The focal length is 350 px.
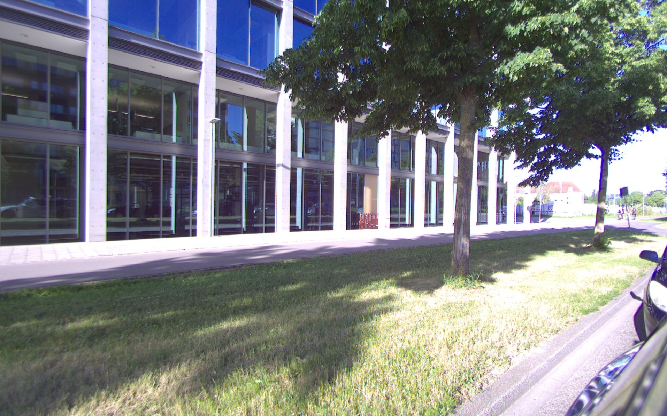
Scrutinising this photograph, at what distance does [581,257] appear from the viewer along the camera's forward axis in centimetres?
983

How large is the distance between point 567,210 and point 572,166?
4244 centimetres

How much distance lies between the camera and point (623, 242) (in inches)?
570

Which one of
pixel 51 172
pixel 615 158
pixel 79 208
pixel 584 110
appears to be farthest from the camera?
pixel 79 208

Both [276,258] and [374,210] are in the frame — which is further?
[374,210]

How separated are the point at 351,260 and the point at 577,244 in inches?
429

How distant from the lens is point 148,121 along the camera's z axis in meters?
23.9

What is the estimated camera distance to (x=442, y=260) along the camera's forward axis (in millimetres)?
9354

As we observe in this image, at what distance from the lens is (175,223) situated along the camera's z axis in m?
16.5

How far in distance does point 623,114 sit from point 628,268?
6966mm

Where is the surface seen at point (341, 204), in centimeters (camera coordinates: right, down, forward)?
(42, -18, 1878)

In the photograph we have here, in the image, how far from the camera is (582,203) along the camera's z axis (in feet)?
184

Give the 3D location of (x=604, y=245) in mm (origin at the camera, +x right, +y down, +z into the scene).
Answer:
(9826, 1310, 12684)

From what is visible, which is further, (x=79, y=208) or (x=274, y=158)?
(x=274, y=158)

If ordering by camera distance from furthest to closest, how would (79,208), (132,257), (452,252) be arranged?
(79,208), (132,257), (452,252)

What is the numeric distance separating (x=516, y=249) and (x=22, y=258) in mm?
14311

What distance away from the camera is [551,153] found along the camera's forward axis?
43.7 ft

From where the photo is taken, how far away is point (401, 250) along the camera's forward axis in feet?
37.0

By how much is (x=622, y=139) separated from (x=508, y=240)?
5.47m

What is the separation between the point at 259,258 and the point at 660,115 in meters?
13.9

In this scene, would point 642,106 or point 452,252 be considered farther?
point 642,106

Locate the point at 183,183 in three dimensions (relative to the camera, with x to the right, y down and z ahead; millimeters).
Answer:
(-7308, -1151, 16702)

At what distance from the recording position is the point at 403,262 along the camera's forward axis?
8.81 m
